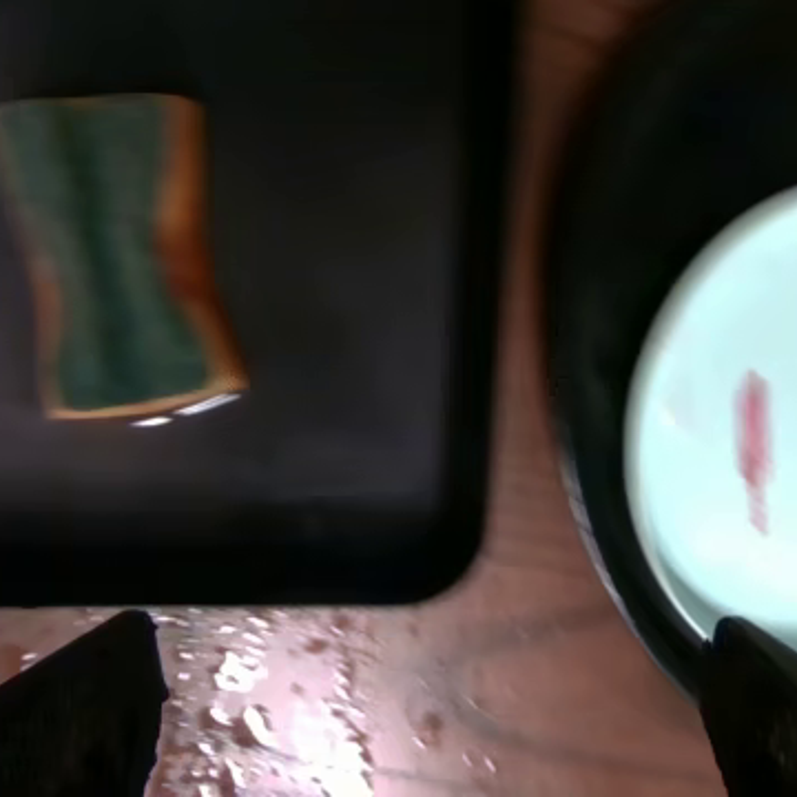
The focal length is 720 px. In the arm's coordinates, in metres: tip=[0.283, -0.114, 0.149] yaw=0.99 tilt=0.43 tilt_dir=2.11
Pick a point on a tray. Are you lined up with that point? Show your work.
Tray: pixel (302, 497)
Where the gripper would land: (342, 463)
Error right in the image ≈ -0.013 m
Error up in the image ≈ -0.011 m
Image right, in the arm's axes = (cos(yaw), sin(yaw)) = (cos(0.99), sin(0.99)) = (0.549, 0.836)
Image up, in the arm's axes = (-sin(yaw), cos(yaw)) = (-0.836, 0.549)
Move = error right * image right + error up * image up = -0.013 * (0.549, 0.836) + (-0.011) * (-0.836, 0.549) = (0.002, -0.017) m
New position = tip + move = (0.283, -0.114) + (0.002, -0.017) = (0.285, -0.131) m
Length of the move = sqrt(0.002^2 + (-0.017)^2) = 0.017 m
Lined up (within 0.02 m)? 0.017 < 0.02, so yes
